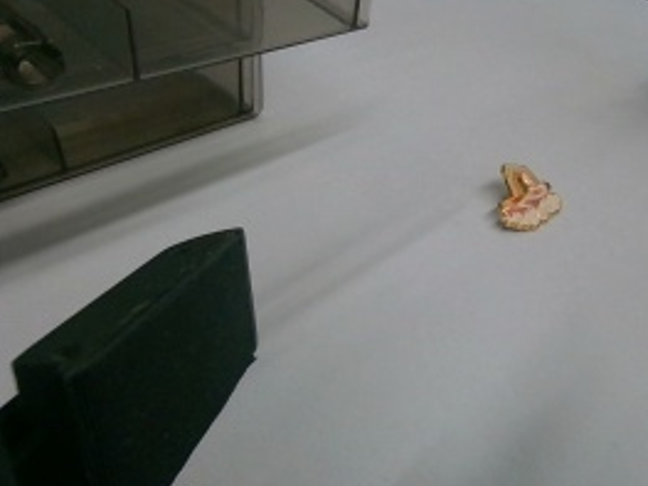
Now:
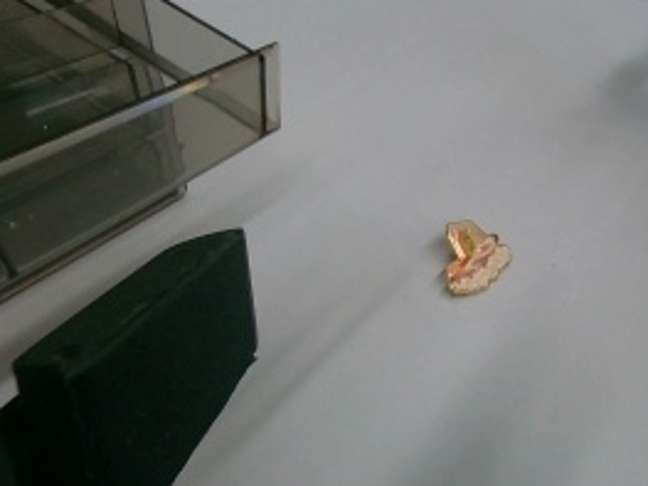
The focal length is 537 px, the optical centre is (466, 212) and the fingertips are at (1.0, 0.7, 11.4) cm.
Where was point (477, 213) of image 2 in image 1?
[529, 163]
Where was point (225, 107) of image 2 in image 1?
out of view
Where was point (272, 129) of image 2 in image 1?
[361, 26]
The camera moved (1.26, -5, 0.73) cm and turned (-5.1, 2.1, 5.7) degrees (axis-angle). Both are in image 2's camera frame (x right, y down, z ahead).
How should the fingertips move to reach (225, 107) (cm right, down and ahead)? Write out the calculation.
Same point in image 1: out of view, so can't triangulate
Estimated depth ~ 14.6 cm
Right of the camera = (x - centre x) * depth / focal length = (225 - 466) * 14.6 / 537 = -6.6 cm
Down from the camera = (y - centre y) * depth / focal length = (107 - 212) * 14.6 / 537 = -2.9 cm
From the fingertips = (right, down, depth) - fingertips = (-6.6, -2.9, 14.6) - (1.0, 0.7, 11.4) = (-7.6, -3.6, 3.2) cm
Between the fingers? no
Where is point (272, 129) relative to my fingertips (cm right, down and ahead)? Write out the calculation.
Same point in image 1: (361, 26)
Lens distortion: small
Corrected for the turn = (361, 26) rotated by (5.1, -2.1, -5.7) degrees = (315, -18)
Shift in y = -18 - 129 = -147 px
Pixels from centre = -18 - 212 = -230 px
Depth = (focal length * move down - pixels from centre * move ahead) / shift = (537 * (-5) - (-230) * 0.73) / (-147) = (-2685 - (-167.9)) / (-147) = -2517.1 / (-147) = 17.1 cm
Right of the camera = (x - centre x) * depth / focal length = (272 - 466) * 17.1 / 537 = -6.2 cm
Down from the camera = (y - centre y) * depth / focal length = (129 - 212) * 17.1 / 537 = -2.6 cm
From the fingertips = (right, down, depth) - fingertips = (-6.2, -2.6, 17.1) - (1.0, 0.7, 11.4) = (-7.2, -3.3, 5.7) cm
Between the fingers? no
